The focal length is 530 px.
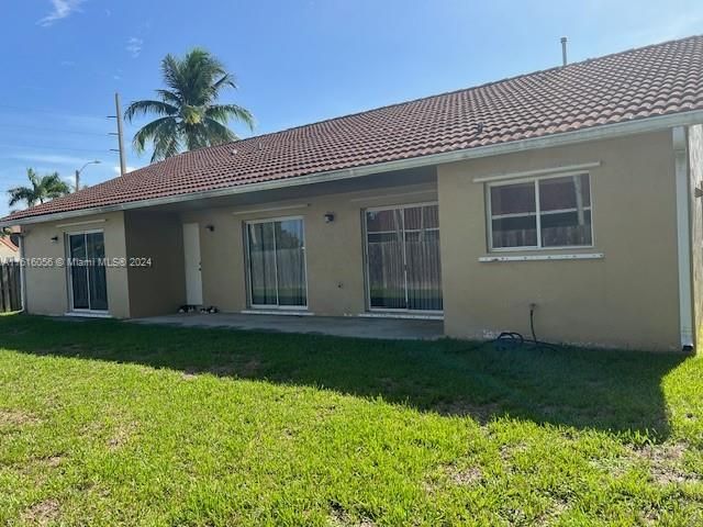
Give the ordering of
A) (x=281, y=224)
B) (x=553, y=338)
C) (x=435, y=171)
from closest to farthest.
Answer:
(x=553, y=338), (x=435, y=171), (x=281, y=224)

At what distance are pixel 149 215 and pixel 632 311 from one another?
1196 cm

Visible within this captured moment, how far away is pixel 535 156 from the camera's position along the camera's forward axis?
26.1 feet

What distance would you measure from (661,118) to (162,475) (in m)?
6.74

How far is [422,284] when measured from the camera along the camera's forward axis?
1131 cm

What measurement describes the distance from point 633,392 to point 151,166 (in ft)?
60.2

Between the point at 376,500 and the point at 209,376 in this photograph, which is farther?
the point at 209,376

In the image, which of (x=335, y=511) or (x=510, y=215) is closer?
(x=335, y=511)

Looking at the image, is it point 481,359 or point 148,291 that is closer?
point 481,359

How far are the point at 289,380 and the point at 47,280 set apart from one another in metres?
13.0

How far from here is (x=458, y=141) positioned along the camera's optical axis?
346 inches

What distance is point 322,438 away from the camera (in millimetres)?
4496

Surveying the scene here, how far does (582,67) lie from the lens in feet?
38.1

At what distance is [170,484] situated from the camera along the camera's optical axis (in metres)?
3.76

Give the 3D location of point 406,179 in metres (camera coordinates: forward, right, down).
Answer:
(10.63, 1.11, -1.68)

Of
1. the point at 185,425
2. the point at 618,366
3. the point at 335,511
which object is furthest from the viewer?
the point at 618,366

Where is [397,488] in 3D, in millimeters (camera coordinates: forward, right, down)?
(3516, 301, 1482)

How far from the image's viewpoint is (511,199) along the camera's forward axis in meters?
8.39

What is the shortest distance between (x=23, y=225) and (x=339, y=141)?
10832 millimetres

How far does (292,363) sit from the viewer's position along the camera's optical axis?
7.43 m

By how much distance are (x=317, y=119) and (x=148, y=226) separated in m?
6.51

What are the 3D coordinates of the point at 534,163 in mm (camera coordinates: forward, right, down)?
(7980, 2739, -1505)

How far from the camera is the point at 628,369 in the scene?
6.25 metres
